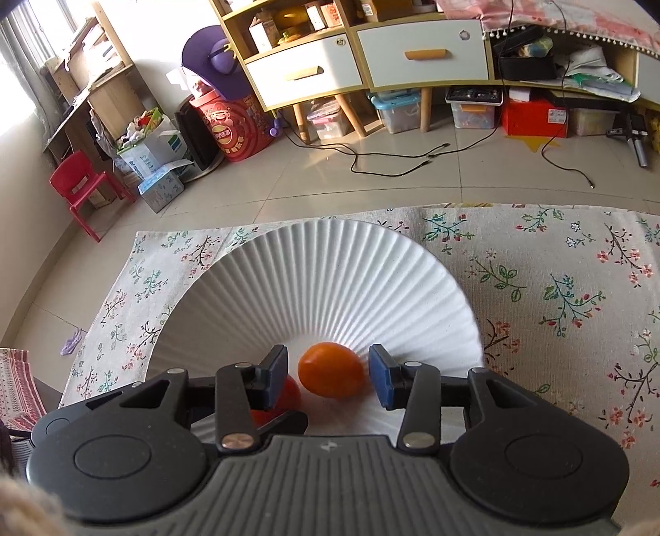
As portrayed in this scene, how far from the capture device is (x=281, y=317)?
21.0 centimetres

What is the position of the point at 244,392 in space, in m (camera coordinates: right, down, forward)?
(-0.023, 0.031, 0.078)

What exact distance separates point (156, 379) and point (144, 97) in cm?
186.7

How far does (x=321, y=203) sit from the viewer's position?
2.803ft

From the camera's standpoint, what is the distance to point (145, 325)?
0.274m

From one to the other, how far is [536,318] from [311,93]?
0.978 meters

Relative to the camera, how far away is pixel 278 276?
214 millimetres

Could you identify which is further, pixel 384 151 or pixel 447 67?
pixel 384 151

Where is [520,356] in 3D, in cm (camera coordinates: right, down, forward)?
(11.4, 4.5, 15.2)

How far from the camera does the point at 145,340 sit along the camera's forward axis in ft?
0.848

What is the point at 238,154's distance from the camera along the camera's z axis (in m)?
1.187

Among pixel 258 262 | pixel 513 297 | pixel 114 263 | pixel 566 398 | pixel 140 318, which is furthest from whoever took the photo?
pixel 114 263

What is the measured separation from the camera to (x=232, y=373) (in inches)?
3.52

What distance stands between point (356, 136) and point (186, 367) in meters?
1.029

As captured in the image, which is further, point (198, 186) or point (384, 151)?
point (198, 186)

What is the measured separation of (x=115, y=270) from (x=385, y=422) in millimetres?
1320

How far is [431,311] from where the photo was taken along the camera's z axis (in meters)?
0.154
